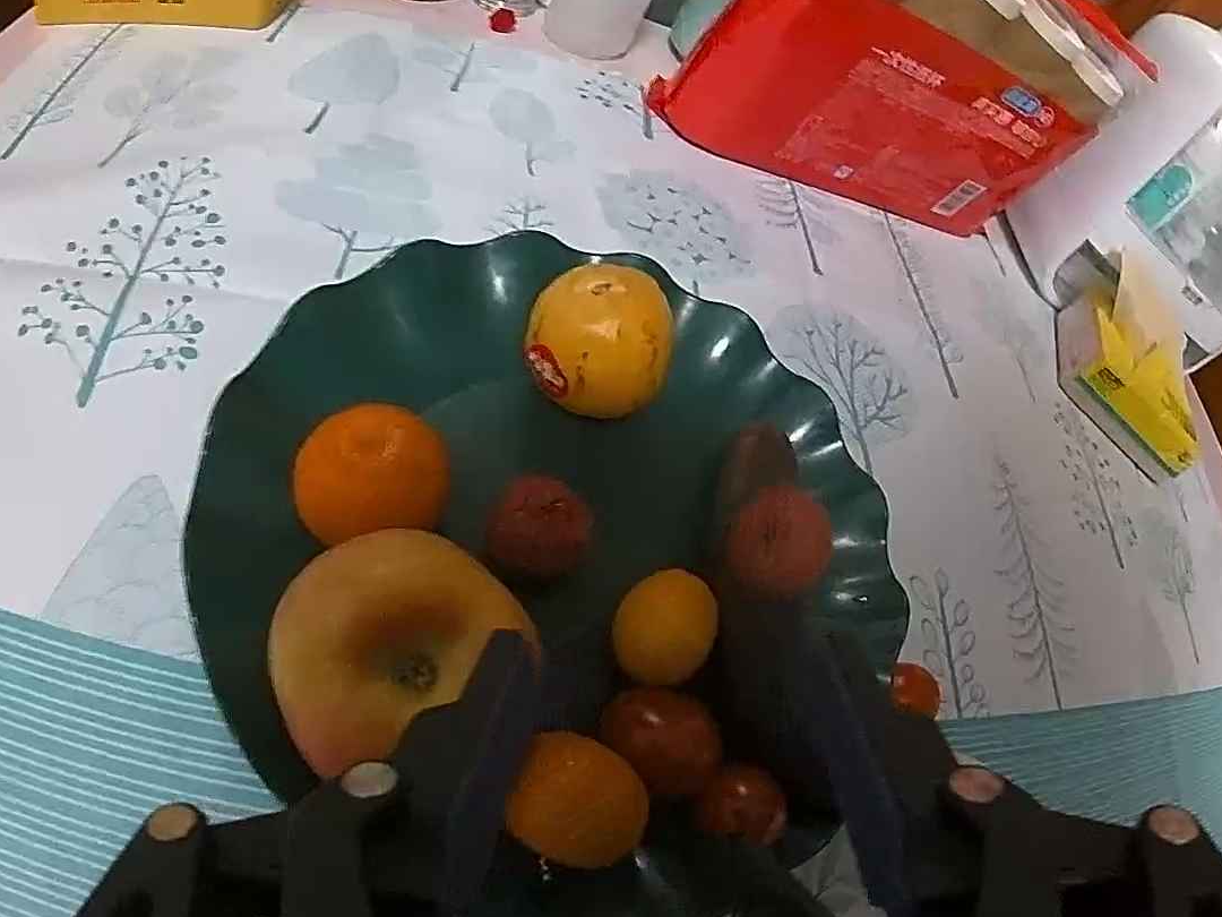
**Question:** Give me the width of the yellow fruit at (601, 327), please.
**Answer:** About 48 mm

**Question:** Guess how far the orange at (369, 470) is from the lens.
**Answer:** About 175 mm

**Question:** What's the distance from my viewpoint to the dark green plate?
**Answer:** About 234 mm

